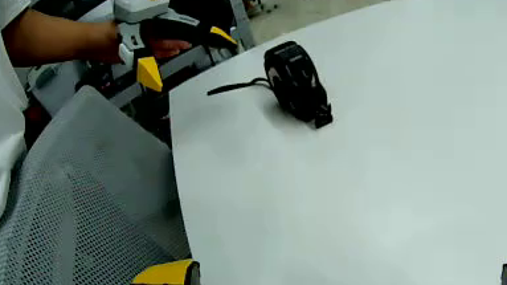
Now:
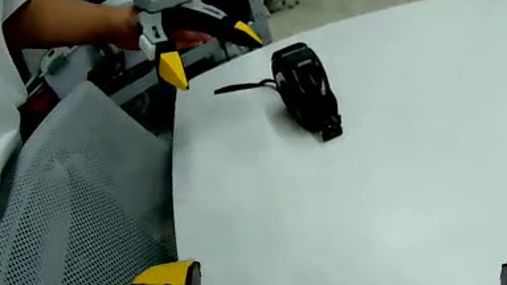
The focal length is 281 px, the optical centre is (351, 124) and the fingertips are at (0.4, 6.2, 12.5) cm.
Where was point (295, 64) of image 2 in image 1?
[288, 59]
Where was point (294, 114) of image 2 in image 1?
[287, 107]
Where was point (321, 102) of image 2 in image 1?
[311, 94]
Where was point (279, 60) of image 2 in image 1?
[273, 57]
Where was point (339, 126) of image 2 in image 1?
[330, 114]
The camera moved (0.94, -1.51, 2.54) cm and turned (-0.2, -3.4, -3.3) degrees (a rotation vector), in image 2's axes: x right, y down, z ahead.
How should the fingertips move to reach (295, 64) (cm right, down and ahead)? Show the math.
Same point in image 1: (288, 59)
Lens distortion: too large to triangulate
Estimated depth ≈ 30.2 cm
Right of the camera ≈ -6.2 cm
Down from the camera ≈ -6.6 cm
Offset = (right, down, depth) − fingertips = (-6.2, -6.6, 30.2) − (0.4, 6.2, 12.5) = (-6.6, -12.8, 17.7) cm
Would closing now pinch that exact spot? no
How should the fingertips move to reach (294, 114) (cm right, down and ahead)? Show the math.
Same point in image 1: (287, 107)
Lens distortion: small
With the camera's turn undone = (287, 107) rotated by (0.2, 3.4, 3.3) degrees = (305, 103)
Shift in x = 305 − 294 = 11 px
Pixels from centre = 305 − 351 = -46 px
Depth = (focal length × move right − pixels from centre × move ahead) ÷ shift = (281 × 0.94 − (-46) × 2.54) ÷ 11 = (264.14 − (-116.84)) ÷ 11 = 380.98 ÷ 11 = 34.6 cm
Right of the camera ≈ -7.2 cm
Down from the camera ≈ -1.2 cm
Offset = (right, down, depth) − fingertips = (-7.2, -1.2, 34.6) − (0.4, 6.2, 12.5) = (-7.6, -7.4, 22.1) cm
Would closing now pinch that exact spot? no
